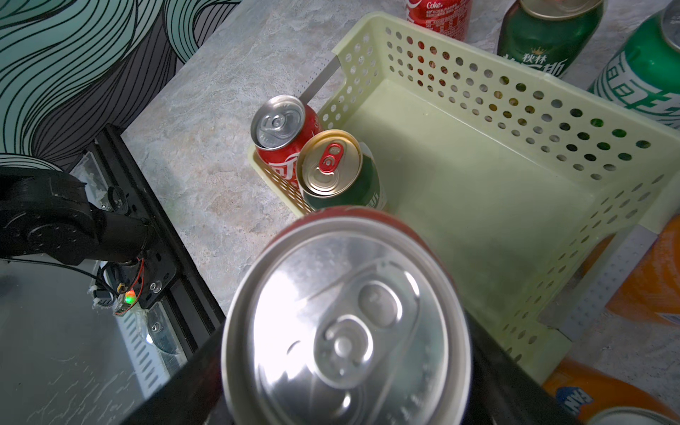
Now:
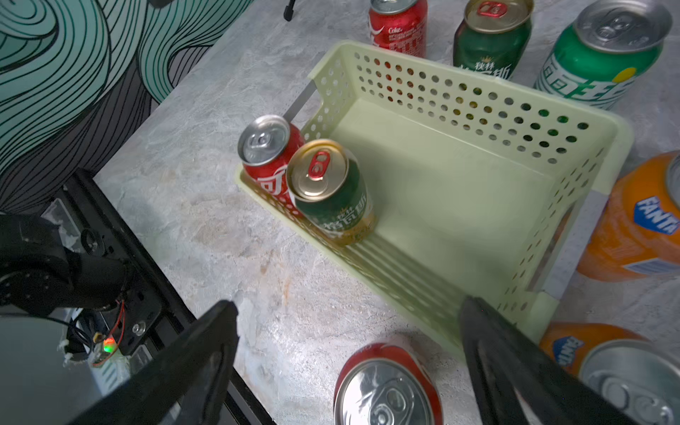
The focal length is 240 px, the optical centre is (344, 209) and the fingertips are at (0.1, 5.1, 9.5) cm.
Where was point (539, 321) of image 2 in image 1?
[547, 361]
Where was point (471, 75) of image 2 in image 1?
[516, 68]
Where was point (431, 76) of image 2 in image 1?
[469, 64]
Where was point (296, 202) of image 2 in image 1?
[304, 194]
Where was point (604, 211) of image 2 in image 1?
[648, 251]
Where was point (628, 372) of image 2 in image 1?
out of view
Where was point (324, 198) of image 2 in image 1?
[333, 195]
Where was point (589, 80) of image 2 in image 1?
[663, 91]
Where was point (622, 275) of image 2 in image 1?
[652, 318]
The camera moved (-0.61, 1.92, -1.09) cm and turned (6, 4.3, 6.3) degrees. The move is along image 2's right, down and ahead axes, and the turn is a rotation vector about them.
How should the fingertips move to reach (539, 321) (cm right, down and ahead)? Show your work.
Match in image 1: (547, 361)
Lens distortion: small
With the camera's turn undone = (547, 361) rotated by (-6, -4.3, -6.3) degrees = (547, 364)
Shift in y = 364 - 321 = 43 px
Pixels from centre = 364 - 209 = 155 px
Depth = (focal length * move down - pixels from centre * move ahead) / shift = (240 * 1.92 - 155 * (-1.09)) / 43 = (460.8 - (-168.95)) / 43 = 629.75 / 43 = 14.6 cm
Right of the camera: about 11.9 cm
Down from the camera: about 6.4 cm
From the fingertips = (right, down, depth) - fingertips = (11.9, 6.4, 14.6) - (0.1, 5.1, 9.5) = (11.8, 1.3, 5.1) cm
Between the fingers? no
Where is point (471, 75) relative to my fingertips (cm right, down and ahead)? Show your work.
Match in image 1: (516, 68)
Lens distortion: small
With the camera's turn undone = (516, 68) rotated by (-6, -4.3, -6.3) degrees = (468, 90)
Shift in y = 90 - 75 = 15 px
Pixels from centre = 90 - 209 = -119 px
Depth = (focal length * move down - pixels from centre * move ahead) / shift = (240 * 1.92 - (-119) * (-1.09)) / 15 = (460.8 - 129.71) / 15 = 331.09 / 15 = 22.1 cm
Right of the camera: about 11.7 cm
Down from the camera: about -11.6 cm
From the fingertips = (right, down, depth) - fingertips = (11.7, -11.6, 22.1) - (0.1, 5.1, 9.5) = (11.6, -16.7, 12.6) cm
Between the fingers? no
